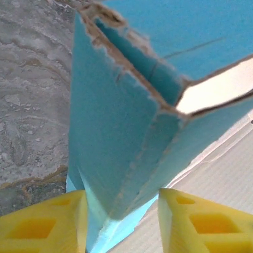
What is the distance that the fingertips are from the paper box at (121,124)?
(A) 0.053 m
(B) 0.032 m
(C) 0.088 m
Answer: A
